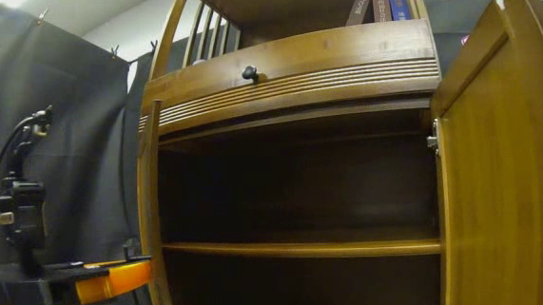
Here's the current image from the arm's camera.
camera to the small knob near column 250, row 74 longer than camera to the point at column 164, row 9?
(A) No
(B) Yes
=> A
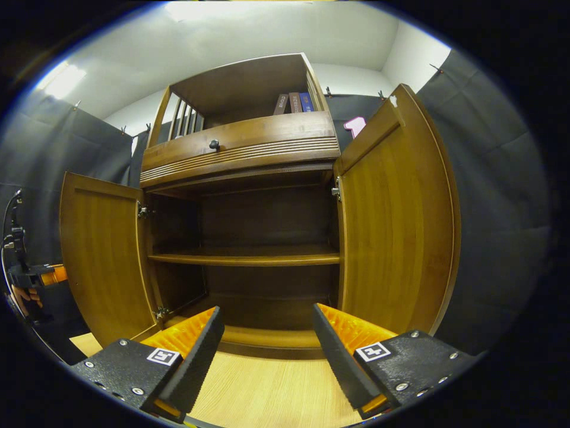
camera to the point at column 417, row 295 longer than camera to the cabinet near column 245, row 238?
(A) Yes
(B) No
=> B
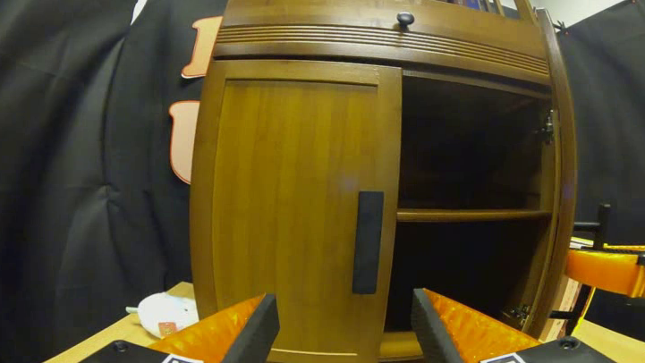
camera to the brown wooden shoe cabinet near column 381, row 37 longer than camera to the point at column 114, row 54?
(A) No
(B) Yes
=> A
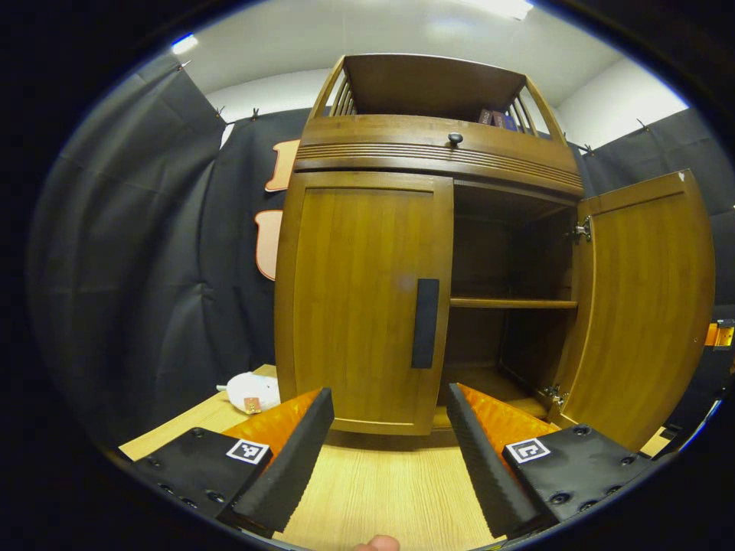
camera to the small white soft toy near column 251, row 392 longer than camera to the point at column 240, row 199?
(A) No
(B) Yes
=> A
